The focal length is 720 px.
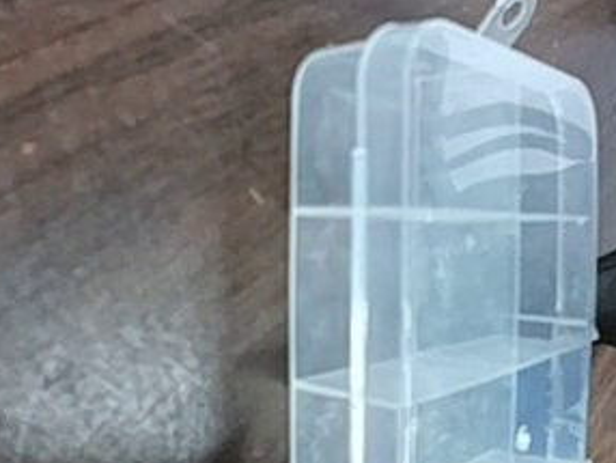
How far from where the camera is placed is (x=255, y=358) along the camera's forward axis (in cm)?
9.9

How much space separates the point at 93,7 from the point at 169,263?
3.2 centimetres

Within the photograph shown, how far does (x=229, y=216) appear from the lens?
0.313ft

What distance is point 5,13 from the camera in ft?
0.23

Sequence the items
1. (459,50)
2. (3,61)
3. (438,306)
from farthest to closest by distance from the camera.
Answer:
(438,306)
(459,50)
(3,61)

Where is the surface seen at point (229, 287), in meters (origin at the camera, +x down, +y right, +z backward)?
(0.007, -0.010, -0.096)

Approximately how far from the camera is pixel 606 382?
0.647 ft

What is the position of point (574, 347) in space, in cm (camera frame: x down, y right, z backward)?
(2.3, 5.0, -13.1)

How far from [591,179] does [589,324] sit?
2.8cm

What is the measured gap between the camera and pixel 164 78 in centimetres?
8.7

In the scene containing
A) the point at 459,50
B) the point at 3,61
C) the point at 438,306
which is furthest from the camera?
the point at 438,306

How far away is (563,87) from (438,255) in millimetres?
37

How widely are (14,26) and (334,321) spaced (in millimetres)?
54

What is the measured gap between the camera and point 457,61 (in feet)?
0.33

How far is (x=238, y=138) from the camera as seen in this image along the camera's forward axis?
0.316 ft

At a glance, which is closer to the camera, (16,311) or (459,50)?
(16,311)

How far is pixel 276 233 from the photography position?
102 mm

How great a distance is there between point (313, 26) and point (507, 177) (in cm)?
4.8

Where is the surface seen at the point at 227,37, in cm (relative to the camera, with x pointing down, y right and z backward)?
(-2.6, -1.1, -9.4)

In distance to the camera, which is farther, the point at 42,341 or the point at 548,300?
the point at 548,300

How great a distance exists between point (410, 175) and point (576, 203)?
0.06 m

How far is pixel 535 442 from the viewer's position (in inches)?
5.23

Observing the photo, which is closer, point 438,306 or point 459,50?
point 459,50
